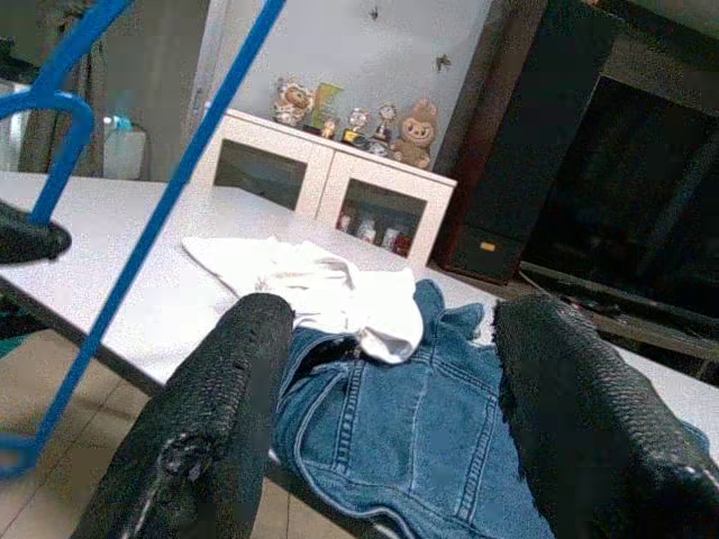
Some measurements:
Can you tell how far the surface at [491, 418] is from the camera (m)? The depth is 0.38 metres.
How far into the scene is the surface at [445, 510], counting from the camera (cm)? 27 centimetres or so.
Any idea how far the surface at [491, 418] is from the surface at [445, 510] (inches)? It comes to 5 inches.
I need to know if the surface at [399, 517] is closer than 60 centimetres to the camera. yes
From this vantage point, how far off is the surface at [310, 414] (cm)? Estimated at 29 centimetres.
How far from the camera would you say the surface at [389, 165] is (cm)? Estimated at 129 centimetres.
